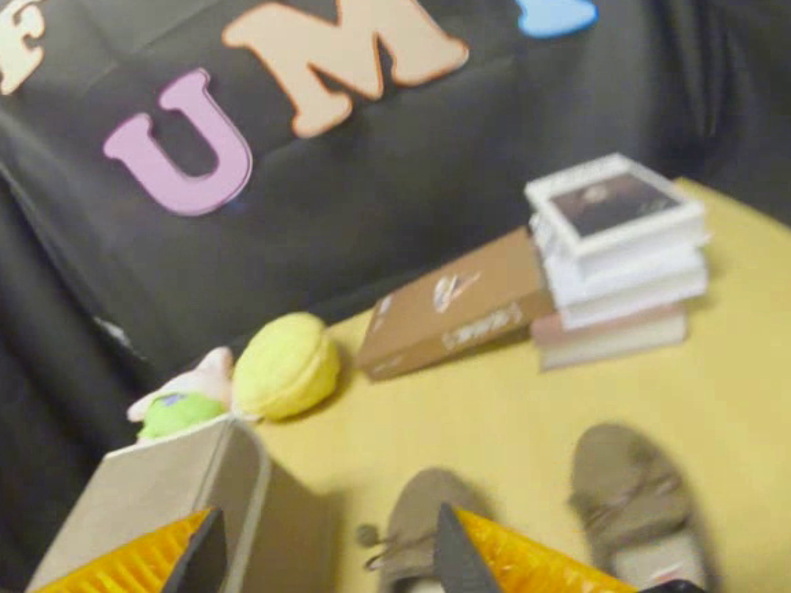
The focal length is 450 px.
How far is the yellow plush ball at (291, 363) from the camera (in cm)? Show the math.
True span: about 16.2 cm
Endpoints: (233, 393), (332, 343)
Apparent span = sqrt((332 - 233)^2 + (393 - 343)^2) = 111 px
Depth = focal length * true span / apparent span = 450 * 16.2 / 111 = 65.7 cm
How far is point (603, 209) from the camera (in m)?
0.462
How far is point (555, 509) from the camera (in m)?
0.314
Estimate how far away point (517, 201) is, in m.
0.769
